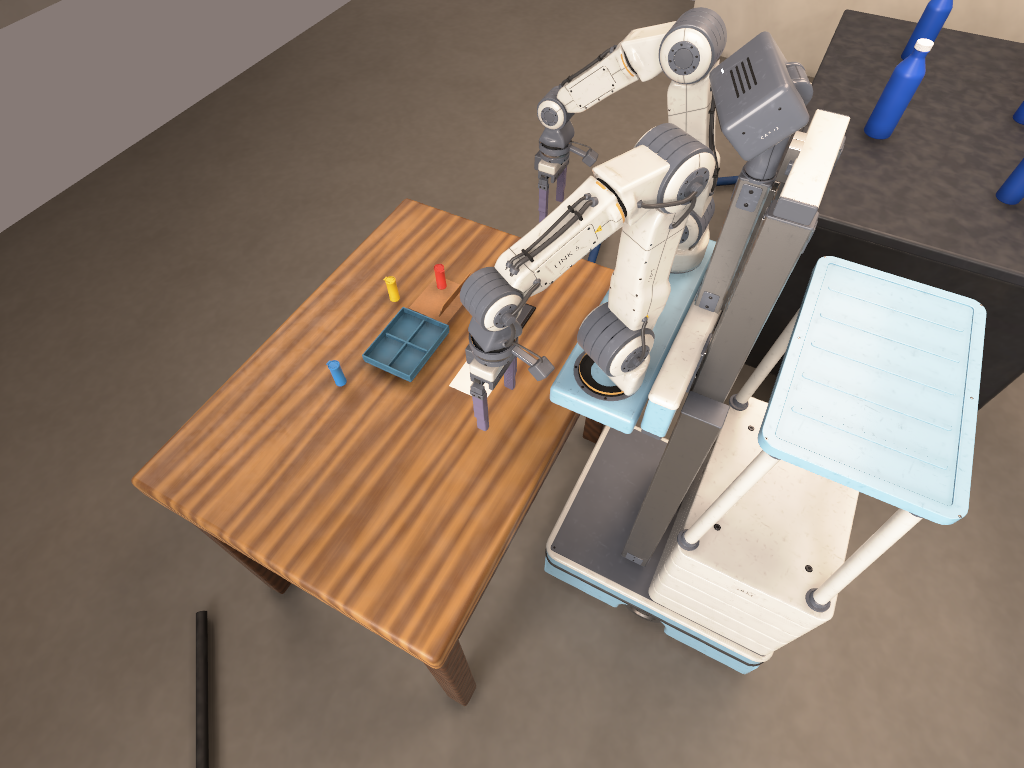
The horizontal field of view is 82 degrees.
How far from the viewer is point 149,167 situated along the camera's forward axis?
3300 mm

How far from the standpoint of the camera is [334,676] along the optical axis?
5.917 feet

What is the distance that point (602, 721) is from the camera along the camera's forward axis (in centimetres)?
172.7

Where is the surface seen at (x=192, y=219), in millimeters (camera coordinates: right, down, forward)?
(-1652, -851, 3040)

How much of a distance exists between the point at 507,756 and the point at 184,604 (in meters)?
1.144

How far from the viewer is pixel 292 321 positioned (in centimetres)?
154.5

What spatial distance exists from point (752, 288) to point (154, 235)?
3.066m

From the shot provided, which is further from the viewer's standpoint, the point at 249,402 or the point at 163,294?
the point at 163,294

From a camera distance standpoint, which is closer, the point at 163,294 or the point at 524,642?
the point at 524,642

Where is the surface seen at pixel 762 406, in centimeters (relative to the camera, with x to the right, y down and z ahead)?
(68.8, 6.2, 161.6)

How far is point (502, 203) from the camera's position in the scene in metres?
3.086

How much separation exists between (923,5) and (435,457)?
152.09 inches

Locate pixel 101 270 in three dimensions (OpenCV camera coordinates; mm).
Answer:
(-1978, -547, 2832)

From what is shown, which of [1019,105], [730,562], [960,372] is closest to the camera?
[960,372]

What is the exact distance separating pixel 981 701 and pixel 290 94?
440.9 cm

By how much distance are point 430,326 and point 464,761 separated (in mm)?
1236

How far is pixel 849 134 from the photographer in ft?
5.998

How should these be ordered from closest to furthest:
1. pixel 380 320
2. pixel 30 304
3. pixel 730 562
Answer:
pixel 730 562 < pixel 380 320 < pixel 30 304

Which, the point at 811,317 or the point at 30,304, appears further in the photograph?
the point at 30,304

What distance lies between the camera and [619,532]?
1826 millimetres

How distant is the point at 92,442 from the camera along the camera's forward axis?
90.02 inches

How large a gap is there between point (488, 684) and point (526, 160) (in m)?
2.647

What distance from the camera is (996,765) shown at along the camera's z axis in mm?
1654
